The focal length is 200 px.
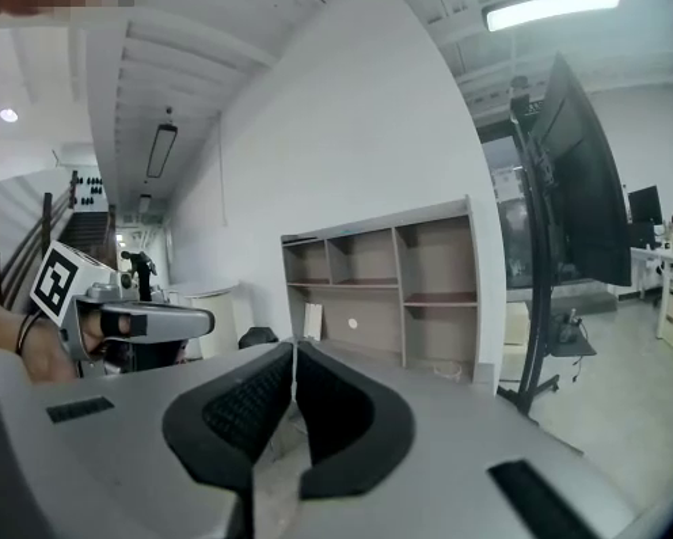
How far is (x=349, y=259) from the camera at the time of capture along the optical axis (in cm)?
101.0

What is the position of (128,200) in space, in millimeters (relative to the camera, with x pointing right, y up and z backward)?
(-4444, 1380, -2871)

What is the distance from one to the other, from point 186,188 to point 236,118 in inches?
70.63

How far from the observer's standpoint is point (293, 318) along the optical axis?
1.163 meters

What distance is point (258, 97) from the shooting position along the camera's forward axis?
1248 millimetres

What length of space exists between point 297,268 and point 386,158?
739mm

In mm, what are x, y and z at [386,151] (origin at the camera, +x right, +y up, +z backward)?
(230, 503, -804)

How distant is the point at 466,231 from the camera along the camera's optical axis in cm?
68.9

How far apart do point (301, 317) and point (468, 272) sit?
2.897ft

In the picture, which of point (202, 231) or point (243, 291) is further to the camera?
point (202, 231)

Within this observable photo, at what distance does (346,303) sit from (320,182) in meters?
0.653

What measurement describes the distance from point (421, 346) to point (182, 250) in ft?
12.076

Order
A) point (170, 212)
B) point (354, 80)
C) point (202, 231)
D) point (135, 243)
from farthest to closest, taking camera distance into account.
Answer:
point (135, 243), point (170, 212), point (202, 231), point (354, 80)

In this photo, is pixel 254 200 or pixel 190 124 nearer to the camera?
pixel 254 200

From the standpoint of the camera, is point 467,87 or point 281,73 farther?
point 467,87

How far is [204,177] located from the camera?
2037 mm

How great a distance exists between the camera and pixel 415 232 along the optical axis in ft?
2.622

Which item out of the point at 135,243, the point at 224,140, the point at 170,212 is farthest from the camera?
the point at 135,243

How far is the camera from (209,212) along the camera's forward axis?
2.000 meters

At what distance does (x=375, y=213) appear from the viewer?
895 millimetres

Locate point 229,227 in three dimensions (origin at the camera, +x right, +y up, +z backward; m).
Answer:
(-1.000, 0.385, -1.731)

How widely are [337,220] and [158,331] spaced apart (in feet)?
3.085

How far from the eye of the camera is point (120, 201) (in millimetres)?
2756
